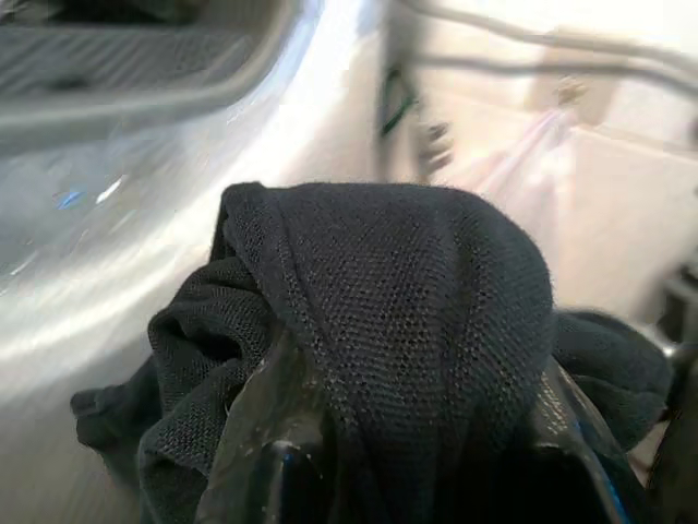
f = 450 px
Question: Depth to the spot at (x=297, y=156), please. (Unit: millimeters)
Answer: The spot at (x=297, y=156) appears at a camera distance of 334 mm.

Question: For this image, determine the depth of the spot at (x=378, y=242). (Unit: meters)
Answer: The spot at (x=378, y=242) sits 0.069 m from the camera.

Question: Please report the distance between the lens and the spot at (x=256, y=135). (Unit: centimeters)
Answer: The camera sees the spot at (x=256, y=135) at a depth of 29.6 cm.

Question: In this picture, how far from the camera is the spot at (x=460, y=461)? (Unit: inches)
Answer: Measured from the camera, the spot at (x=460, y=461) is 2.4 in away.

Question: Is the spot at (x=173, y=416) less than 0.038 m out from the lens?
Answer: No

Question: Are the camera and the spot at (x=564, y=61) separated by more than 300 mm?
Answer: Yes

